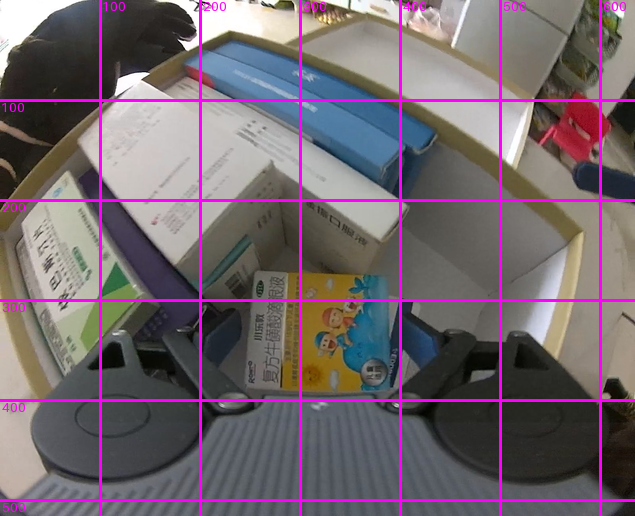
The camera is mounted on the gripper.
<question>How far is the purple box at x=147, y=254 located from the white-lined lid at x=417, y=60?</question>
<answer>0.437 meters or so.</answer>
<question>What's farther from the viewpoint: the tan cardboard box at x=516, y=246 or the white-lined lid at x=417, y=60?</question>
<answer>Probably the white-lined lid.</answer>
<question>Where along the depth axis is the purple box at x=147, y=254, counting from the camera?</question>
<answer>0.132 meters from the camera.</answer>
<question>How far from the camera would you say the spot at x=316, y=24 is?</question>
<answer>Roughly 1.887 meters from the viewpoint.</answer>
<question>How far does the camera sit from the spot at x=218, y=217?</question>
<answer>Close to 0.117 meters.</answer>
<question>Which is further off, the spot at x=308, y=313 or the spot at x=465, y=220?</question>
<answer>I think the spot at x=465, y=220.</answer>
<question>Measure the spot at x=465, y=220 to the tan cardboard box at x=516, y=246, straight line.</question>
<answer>It comes to 0.042 meters.</answer>
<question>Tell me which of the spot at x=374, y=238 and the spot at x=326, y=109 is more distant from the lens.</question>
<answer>Probably the spot at x=326, y=109.</answer>
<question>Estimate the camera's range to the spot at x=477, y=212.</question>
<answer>0.177 meters.</answer>
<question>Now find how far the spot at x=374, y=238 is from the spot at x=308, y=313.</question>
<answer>Looks like 0.048 meters.</answer>
